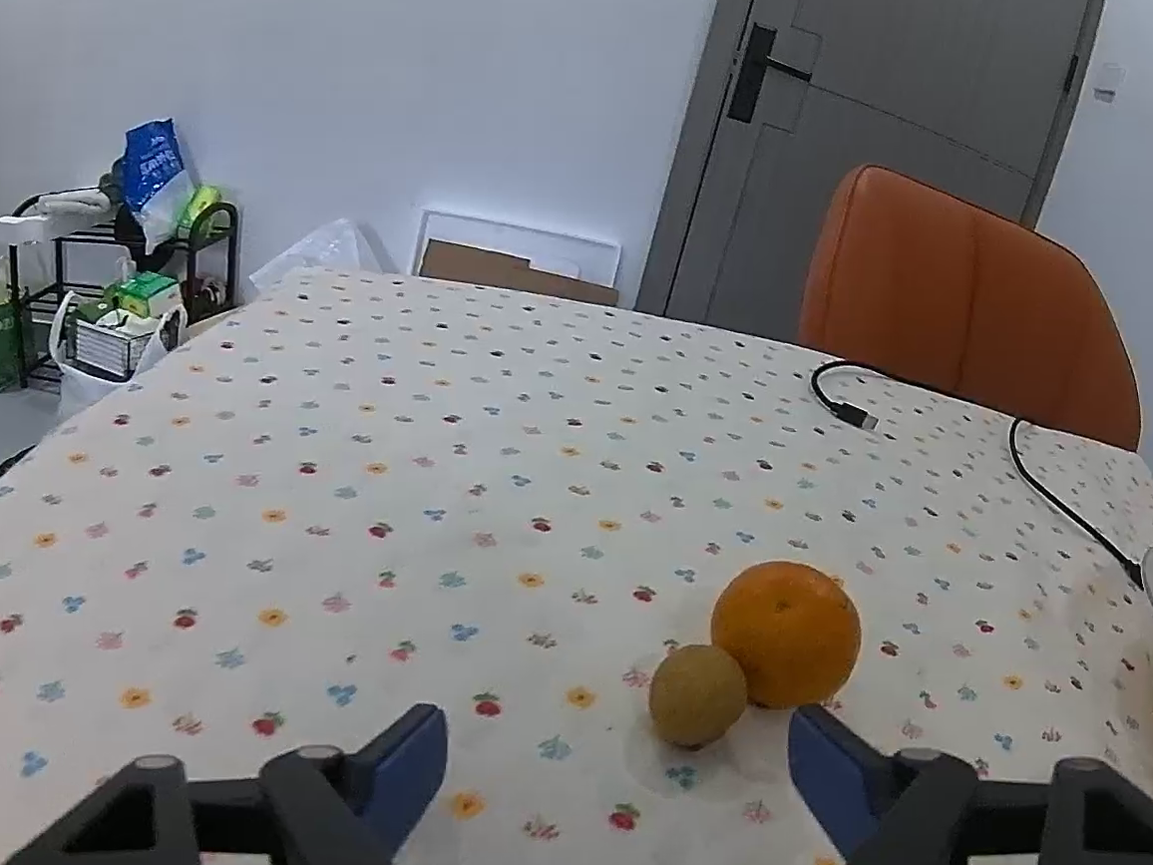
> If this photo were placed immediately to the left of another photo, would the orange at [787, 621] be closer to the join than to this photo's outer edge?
Yes
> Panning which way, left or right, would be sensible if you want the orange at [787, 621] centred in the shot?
Right
